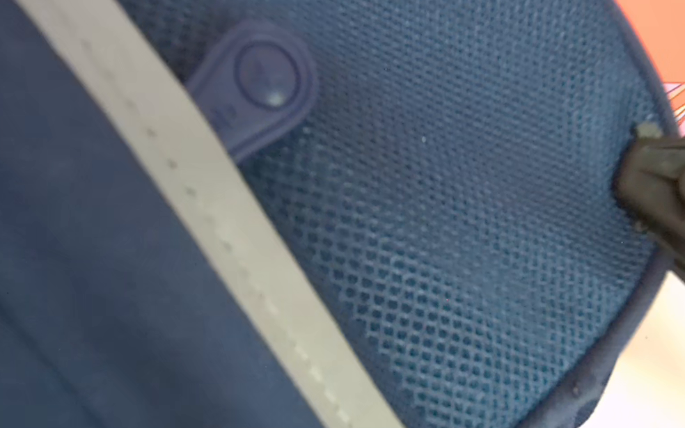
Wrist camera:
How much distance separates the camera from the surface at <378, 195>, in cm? 7.9 cm.
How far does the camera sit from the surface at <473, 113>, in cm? Around 9.6 cm.
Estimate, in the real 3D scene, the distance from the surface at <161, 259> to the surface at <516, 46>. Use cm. It's about 8.6 cm.
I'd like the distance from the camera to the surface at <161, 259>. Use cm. 6.5 cm.
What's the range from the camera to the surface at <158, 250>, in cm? That's 6.5 cm.
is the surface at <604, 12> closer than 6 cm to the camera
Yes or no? No.
